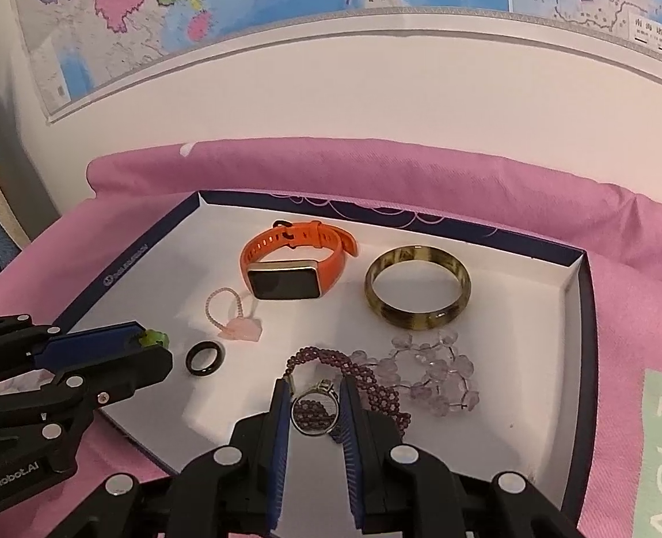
Is it more than 40 centimeters from the camera to the spot at pixel (546, 139)? (Y/N)
N
Let me know the depth of the spot at pixel (80, 165). Answer in cm. Roughly is fine.
56
Give the depth of the spot at pixel (483, 416) relative to the camera. Answer in cm. Roughly is fine.
14
distance camera the spot at pixel (490, 343)
Answer in cm. Roughly is fine.
17
What's the camera depth reading for the spot at pixel (78, 365)? Answer in cm. Roughly is fine.
11
The spot at pixel (534, 94): more than 30 centimeters from the lens or not? (Y/N)
N
Estimate the distance between the camera and the spot at pixel (557, 468). Answer in cm. Roughly is fine.
11
Say how far the spot at pixel (78, 365) is from the spot at pixel (534, 94). Answer in cm. Roughly is fine.
31
